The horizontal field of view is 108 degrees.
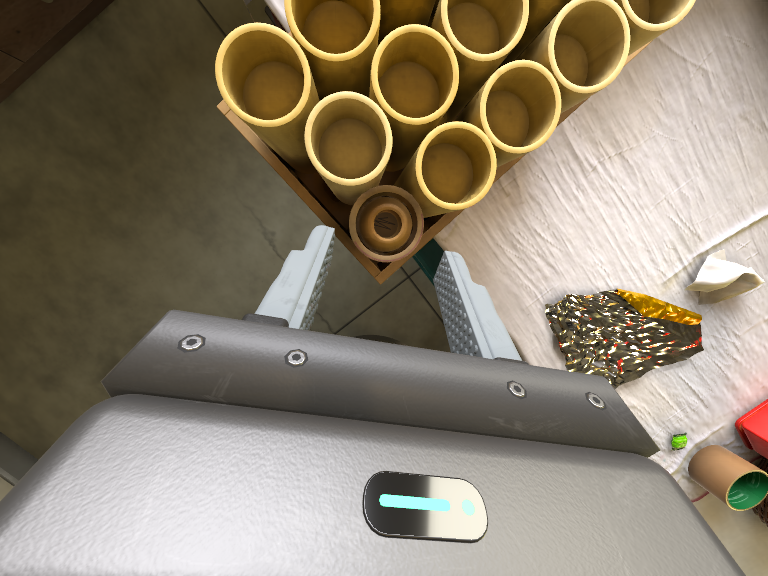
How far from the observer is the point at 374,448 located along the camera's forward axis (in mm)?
47

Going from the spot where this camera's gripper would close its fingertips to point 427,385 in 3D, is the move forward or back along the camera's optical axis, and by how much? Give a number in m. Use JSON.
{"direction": "back", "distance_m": 0.091}

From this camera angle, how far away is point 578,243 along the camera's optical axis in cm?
42.3

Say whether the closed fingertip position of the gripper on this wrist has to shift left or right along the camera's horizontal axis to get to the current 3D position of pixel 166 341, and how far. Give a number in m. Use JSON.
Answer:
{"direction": "left", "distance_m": 0.045}

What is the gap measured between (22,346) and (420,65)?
5.796 feet

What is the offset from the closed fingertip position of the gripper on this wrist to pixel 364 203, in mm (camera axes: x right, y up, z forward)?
(-15, 38, 33)

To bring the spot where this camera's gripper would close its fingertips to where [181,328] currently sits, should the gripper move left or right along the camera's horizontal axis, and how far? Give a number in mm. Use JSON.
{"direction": "left", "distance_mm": 44}

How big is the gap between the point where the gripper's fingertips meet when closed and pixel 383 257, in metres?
0.031

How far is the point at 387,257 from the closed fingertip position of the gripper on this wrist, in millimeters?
32

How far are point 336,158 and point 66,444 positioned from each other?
6.46 inches

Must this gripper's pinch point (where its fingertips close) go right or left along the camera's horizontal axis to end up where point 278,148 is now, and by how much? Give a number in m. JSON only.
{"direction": "left", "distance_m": 0.069}

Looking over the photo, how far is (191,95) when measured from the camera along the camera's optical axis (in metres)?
0.986

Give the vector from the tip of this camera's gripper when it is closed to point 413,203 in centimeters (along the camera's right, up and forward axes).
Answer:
(1.7, 3.6, 2.6)

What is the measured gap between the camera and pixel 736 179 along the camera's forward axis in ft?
1.392

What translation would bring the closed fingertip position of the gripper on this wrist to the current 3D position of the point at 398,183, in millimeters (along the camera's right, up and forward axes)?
(10, 64, 66)

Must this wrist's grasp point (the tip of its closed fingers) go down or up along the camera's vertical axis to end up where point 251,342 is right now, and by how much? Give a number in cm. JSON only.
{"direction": "down", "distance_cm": 2.9}

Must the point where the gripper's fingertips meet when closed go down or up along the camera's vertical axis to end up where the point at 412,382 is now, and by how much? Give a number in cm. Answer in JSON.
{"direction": "down", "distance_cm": 3.8}

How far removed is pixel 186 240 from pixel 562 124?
48.20 inches

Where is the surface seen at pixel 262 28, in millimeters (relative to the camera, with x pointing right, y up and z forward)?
(-58, 123, 132)

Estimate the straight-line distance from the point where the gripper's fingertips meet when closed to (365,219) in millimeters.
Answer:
37
